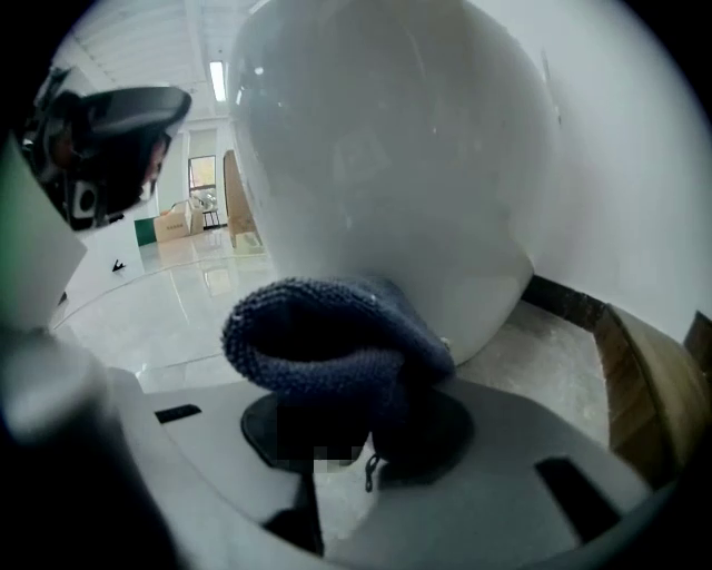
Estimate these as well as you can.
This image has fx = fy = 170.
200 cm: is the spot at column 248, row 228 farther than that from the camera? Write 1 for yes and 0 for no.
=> 0
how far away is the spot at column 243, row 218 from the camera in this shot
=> Roughly 93.7 cm
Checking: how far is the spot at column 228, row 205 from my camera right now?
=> Roughly 86.0 cm
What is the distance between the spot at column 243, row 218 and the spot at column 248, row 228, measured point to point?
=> Roughly 7.6 cm
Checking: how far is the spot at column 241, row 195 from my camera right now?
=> Roughly 88.3 cm
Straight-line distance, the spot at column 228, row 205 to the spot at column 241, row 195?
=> Roughly 10.7 cm
